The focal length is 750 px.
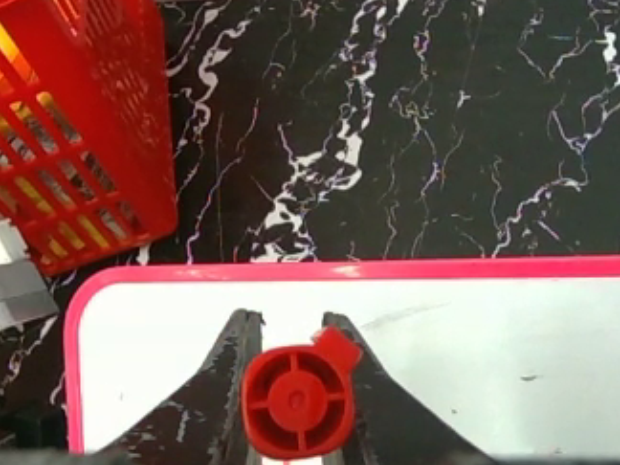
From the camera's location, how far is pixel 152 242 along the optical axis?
52.6cm

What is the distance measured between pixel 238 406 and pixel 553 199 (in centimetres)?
38.7

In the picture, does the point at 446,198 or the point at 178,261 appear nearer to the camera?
the point at 446,198

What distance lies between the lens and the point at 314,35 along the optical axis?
0.61m

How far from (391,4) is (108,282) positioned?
0.41 meters

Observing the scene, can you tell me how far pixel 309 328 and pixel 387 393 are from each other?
13.6 centimetres

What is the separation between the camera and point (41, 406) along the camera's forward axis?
0.980 feet

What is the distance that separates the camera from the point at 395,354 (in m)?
0.23

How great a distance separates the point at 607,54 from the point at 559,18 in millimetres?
52

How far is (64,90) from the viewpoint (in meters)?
0.40

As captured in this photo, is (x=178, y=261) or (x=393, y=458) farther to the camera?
(x=178, y=261)

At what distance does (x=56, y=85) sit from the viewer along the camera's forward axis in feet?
1.28

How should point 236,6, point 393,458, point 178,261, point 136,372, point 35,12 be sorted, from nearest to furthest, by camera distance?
point 393,458, point 136,372, point 35,12, point 178,261, point 236,6

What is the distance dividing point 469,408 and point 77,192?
1.033ft

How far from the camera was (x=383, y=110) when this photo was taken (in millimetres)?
535

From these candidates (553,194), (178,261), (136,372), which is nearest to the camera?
(136,372)

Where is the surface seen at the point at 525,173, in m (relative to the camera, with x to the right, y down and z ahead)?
(0.133, -0.037, 0.465)

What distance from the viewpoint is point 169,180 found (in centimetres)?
53.2

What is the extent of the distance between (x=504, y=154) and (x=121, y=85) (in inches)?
9.62

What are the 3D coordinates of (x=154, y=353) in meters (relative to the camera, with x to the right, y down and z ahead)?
(-0.053, 0.041, 0.255)

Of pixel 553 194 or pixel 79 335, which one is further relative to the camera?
pixel 553 194

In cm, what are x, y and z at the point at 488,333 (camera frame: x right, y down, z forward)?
(5.2, 2.9, 21.6)

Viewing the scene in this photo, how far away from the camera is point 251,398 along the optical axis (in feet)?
0.30
